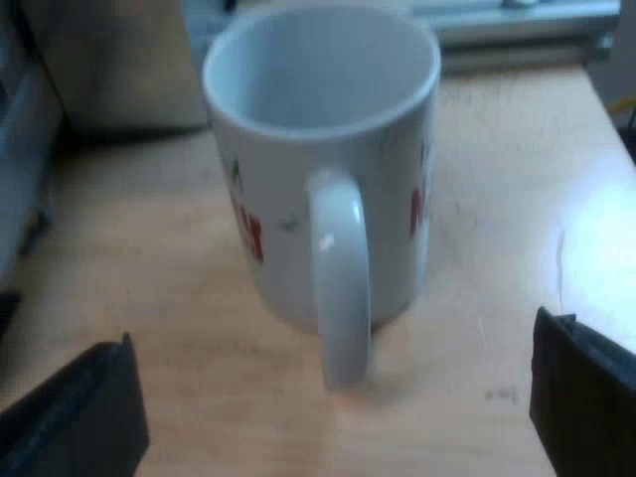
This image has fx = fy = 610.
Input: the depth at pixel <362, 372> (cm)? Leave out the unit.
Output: 19.9
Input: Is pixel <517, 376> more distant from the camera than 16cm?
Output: yes
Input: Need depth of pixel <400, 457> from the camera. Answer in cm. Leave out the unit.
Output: 21.5
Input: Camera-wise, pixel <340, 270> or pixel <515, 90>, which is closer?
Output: pixel <340, 270>
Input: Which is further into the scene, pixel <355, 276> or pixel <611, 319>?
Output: pixel <611, 319>
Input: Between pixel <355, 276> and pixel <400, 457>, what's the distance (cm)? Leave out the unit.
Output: 7.8
